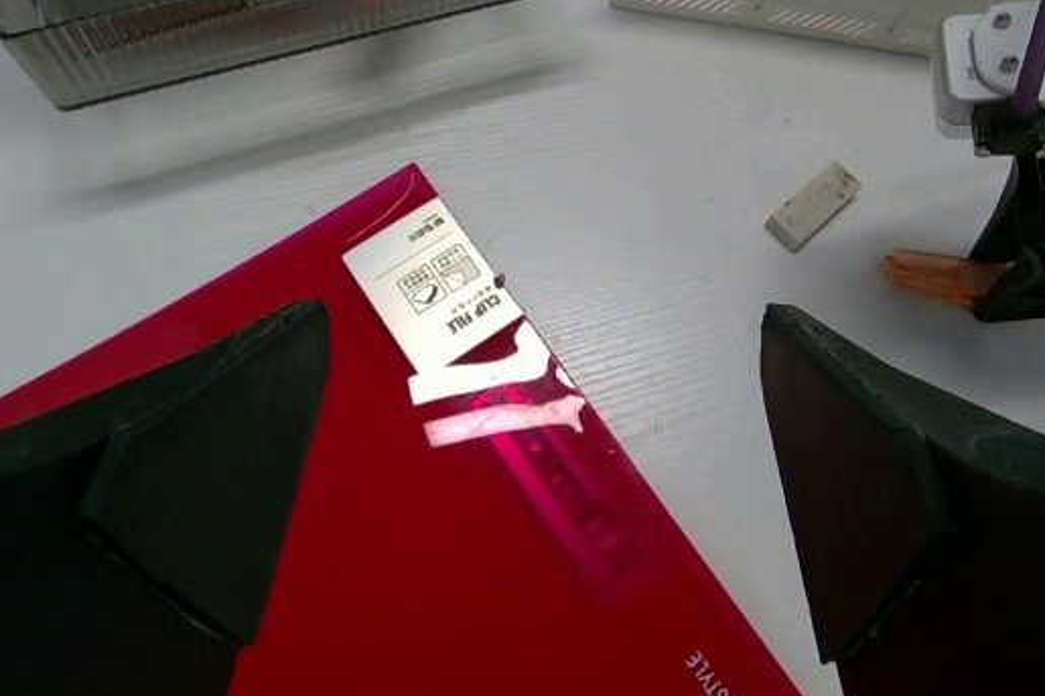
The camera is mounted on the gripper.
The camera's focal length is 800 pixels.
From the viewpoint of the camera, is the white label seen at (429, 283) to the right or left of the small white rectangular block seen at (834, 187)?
Left
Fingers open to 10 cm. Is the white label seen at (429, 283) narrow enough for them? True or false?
True
